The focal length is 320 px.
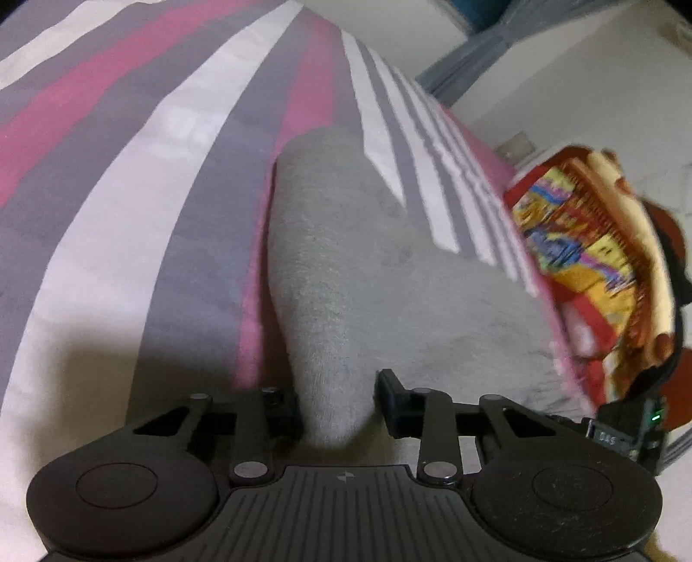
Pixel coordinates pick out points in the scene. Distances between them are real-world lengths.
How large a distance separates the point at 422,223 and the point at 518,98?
1.99 m

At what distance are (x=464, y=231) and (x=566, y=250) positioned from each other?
49.6 cm

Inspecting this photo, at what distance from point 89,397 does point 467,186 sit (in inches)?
24.74

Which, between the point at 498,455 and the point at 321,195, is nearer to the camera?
the point at 498,455

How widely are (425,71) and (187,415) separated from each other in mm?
2066

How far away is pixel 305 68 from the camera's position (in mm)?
351

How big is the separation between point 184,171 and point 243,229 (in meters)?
0.05

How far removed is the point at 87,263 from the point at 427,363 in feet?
0.61

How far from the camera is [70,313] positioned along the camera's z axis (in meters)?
0.09

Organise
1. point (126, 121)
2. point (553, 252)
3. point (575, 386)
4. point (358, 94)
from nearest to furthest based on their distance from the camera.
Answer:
point (126, 121) < point (358, 94) < point (575, 386) < point (553, 252)

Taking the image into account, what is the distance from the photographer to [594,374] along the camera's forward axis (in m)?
0.60

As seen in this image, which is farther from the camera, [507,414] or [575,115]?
[575,115]

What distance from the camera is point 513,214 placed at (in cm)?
80.2

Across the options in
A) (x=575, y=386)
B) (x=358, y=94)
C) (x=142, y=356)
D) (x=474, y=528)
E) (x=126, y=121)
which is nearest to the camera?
(x=474, y=528)

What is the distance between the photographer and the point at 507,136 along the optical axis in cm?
159.4

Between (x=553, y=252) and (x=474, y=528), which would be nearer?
(x=474, y=528)

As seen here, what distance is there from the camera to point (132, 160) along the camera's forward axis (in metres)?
0.14

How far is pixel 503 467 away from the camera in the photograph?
0.06m

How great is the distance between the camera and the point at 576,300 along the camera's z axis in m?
0.62

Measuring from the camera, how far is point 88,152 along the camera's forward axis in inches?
4.64

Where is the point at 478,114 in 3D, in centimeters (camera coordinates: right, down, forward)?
(89.5, -122.8, 175.9)

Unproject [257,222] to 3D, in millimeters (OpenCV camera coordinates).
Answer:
(-51, -43, 176)

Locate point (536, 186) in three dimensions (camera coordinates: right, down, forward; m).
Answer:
(0.583, -0.338, 0.813)
